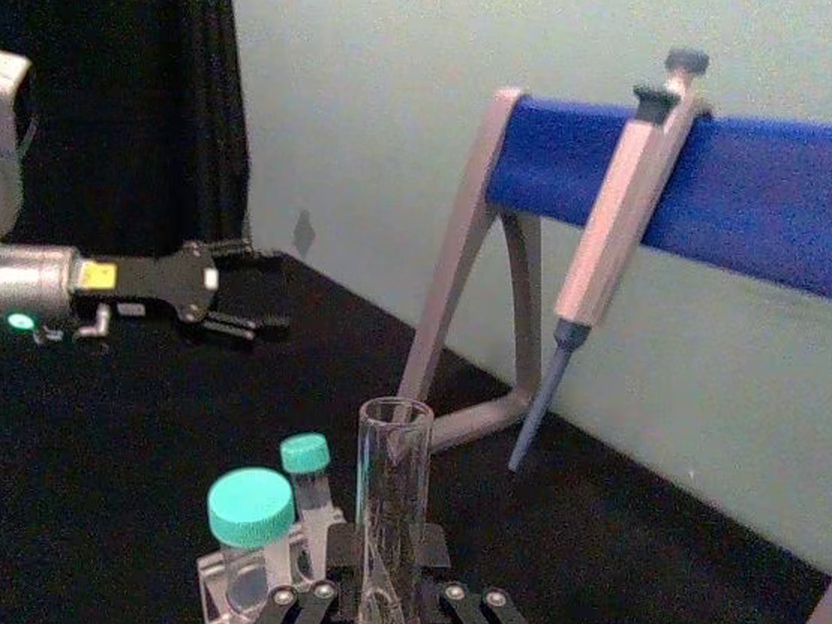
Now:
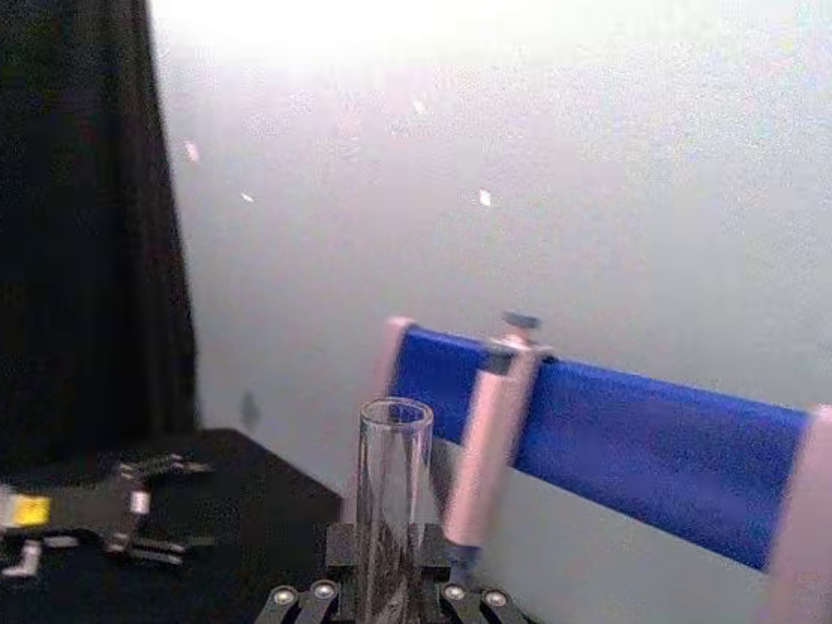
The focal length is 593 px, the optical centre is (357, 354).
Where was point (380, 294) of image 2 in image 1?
[469, 90]
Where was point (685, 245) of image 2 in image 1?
out of view
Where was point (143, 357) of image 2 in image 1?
[192, 173]
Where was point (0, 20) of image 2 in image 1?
out of view
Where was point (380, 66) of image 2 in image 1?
out of view
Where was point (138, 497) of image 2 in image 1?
[209, 274]
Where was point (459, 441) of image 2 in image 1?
[578, 220]
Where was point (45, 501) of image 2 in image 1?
[114, 267]
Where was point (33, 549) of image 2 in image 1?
[106, 313]
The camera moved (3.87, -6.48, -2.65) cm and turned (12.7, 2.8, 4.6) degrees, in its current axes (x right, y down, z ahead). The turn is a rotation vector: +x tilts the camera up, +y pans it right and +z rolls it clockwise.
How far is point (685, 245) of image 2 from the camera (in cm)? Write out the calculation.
In image 1: out of view, so can't triangulate
Estimated depth ≈ 36.8 cm
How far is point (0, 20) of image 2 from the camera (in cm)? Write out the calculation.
In image 1: out of view, so can't triangulate
Estimated depth ≈ 86.9 cm
